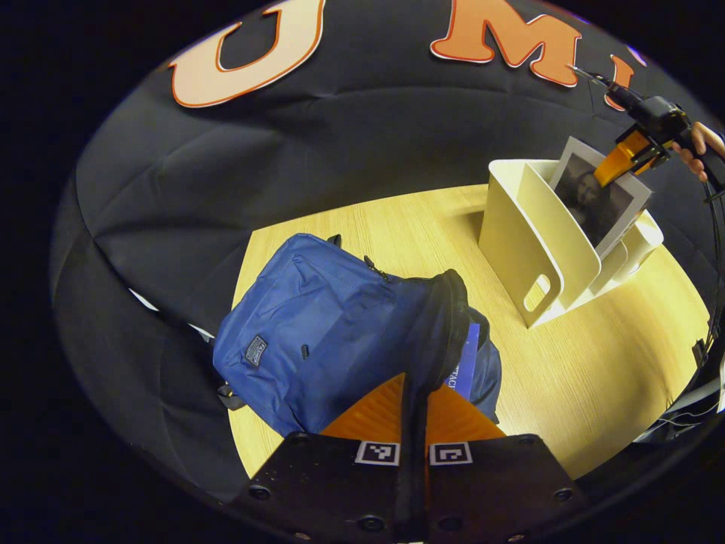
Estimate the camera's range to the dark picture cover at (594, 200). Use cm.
Roughly 21.1 centimetres.
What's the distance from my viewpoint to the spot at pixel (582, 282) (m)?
Roughly 0.250 metres.
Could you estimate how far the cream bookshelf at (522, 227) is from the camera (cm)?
Roughly 27.1 centimetres.
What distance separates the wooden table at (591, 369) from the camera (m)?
Roughly 0.223 metres.
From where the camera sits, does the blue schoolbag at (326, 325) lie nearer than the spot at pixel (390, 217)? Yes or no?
Yes.
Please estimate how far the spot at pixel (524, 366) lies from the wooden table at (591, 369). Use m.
Roughly 0.136 metres.
